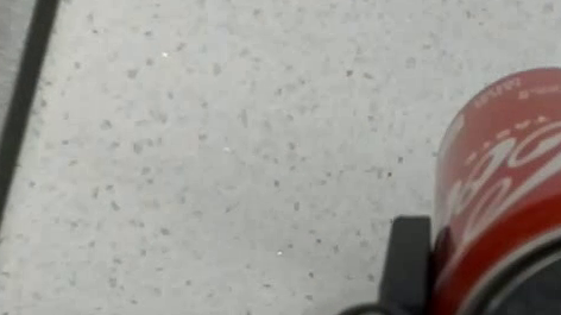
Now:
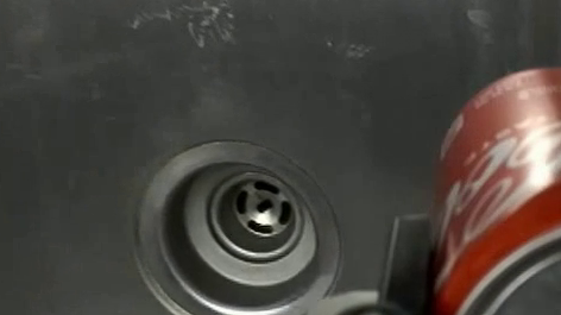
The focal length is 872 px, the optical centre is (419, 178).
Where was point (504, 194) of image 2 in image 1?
moved
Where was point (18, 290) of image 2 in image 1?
out of view
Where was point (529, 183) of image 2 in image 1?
moved
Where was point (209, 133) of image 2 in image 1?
out of view
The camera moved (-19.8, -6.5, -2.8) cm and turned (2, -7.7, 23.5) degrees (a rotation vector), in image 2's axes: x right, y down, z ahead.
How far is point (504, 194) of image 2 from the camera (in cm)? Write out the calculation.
Same point in image 1: it moved, so can't triangulate
Depth ~ 14.0 cm
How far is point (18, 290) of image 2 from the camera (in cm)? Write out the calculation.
Same point in image 1: out of view, so can't triangulate
Depth ~ 47.3 cm
